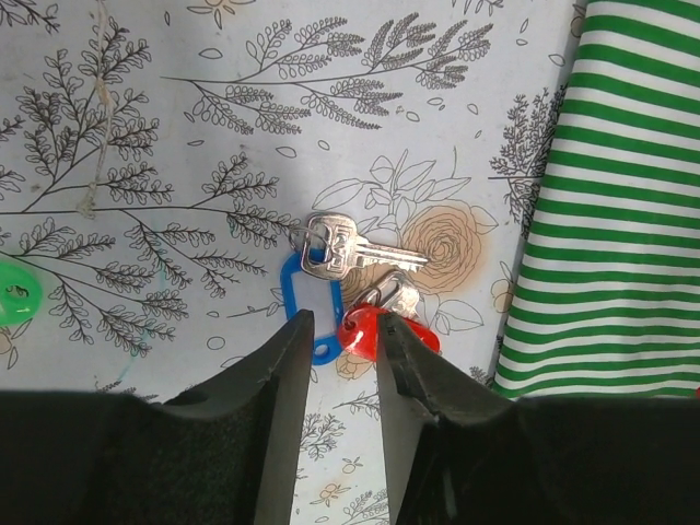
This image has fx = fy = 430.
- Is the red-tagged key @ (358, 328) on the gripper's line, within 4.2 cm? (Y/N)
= Y.
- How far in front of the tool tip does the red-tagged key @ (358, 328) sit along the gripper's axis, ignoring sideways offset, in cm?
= 0.7
